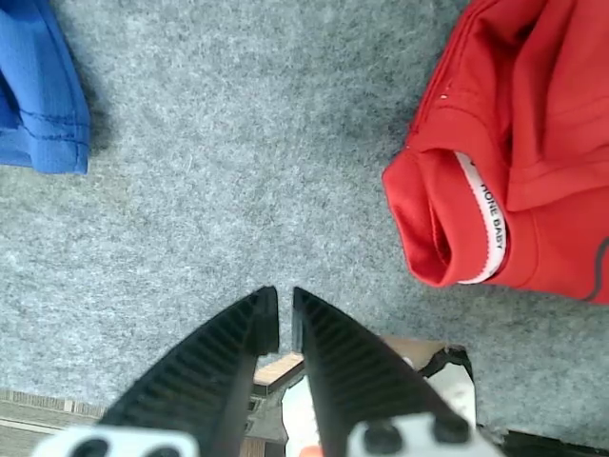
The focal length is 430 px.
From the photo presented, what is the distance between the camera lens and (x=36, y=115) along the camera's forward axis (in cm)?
11.1

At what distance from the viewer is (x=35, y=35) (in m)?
0.10

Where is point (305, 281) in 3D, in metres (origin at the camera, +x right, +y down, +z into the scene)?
(0.004, 0.022, 0.170)

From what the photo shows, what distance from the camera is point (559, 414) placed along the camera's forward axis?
0.785 ft

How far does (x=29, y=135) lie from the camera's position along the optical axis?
114 mm

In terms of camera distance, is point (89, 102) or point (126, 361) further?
point (126, 361)

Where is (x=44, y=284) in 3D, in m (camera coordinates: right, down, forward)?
(-0.092, 0.022, 0.159)

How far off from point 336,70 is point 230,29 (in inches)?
1.27

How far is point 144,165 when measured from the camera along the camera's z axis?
138 millimetres

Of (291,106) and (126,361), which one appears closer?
(291,106)

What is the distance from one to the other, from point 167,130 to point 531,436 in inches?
10.11

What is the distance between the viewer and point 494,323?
0.633ft

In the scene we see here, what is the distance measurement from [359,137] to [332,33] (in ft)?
0.11

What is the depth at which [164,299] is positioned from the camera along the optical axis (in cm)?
16.8

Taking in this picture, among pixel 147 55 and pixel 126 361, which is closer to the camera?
pixel 147 55

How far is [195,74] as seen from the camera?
0.12 m

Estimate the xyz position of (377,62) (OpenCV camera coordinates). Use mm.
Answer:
(24, -48, 128)

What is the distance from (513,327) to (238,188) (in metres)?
0.14

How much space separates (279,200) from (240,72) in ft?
0.14

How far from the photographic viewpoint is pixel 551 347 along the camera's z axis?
0.21 meters

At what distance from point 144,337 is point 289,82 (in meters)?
0.12
